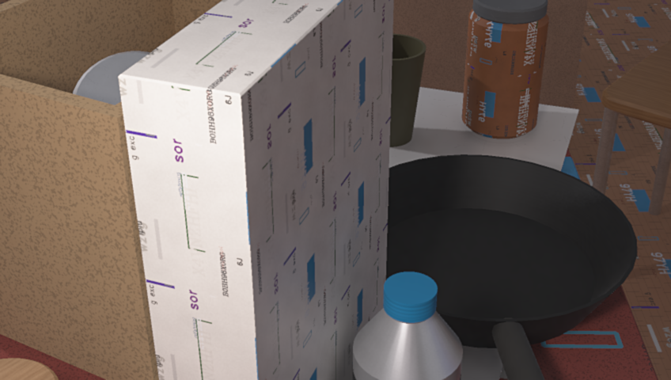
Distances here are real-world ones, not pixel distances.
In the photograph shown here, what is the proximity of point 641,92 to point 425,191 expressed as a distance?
3.686ft

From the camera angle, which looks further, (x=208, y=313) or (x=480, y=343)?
(x=480, y=343)

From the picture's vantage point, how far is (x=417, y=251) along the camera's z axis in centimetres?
80.3

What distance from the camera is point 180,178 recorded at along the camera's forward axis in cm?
39.4

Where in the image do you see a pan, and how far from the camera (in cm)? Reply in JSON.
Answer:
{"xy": [506, 248], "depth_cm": 80.5}

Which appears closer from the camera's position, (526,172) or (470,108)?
(526,172)

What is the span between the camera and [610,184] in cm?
243.4

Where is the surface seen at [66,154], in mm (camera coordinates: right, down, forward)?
(-166, -22, 580)

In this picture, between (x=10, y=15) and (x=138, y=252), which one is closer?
(x=138, y=252)

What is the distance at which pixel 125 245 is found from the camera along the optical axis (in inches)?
23.35

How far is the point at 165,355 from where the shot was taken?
45.2 cm

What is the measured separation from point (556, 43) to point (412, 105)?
4.545ft

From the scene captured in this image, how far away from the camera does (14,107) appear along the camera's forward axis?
0.584 meters

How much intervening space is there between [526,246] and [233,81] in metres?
0.489

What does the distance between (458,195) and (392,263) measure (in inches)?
4.40

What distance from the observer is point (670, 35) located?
3296 millimetres

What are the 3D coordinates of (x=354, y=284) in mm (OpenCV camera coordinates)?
(11, 56, 563)

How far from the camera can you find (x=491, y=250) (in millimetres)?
803
